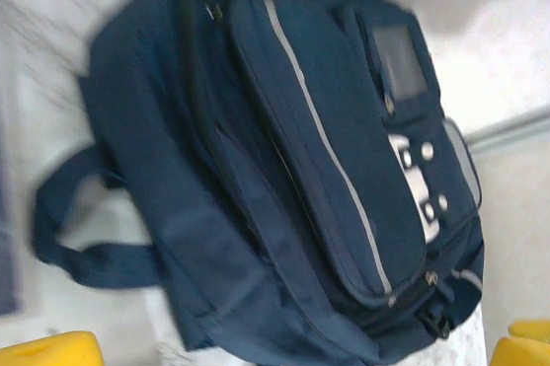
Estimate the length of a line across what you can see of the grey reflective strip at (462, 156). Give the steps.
Actual span ≈ 10.9 cm
Edge pixels: (448, 120), (480, 201)
Span in pixels = √((480 - 448)² + (201 - 120)²) = 87 px
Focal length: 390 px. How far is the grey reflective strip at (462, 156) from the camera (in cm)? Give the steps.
Distance from the camera = focal length · actual span / span in pixels = 390 · 10.9 / 87 = 48.9 cm
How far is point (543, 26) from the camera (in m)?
0.511
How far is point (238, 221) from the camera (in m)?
0.206
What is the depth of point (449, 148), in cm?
46.2
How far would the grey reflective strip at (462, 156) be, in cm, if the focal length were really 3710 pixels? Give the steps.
Distance from the camera = focal length · actual span / span in pixels = 3710 · 10.9 / 87 = 464.8 cm
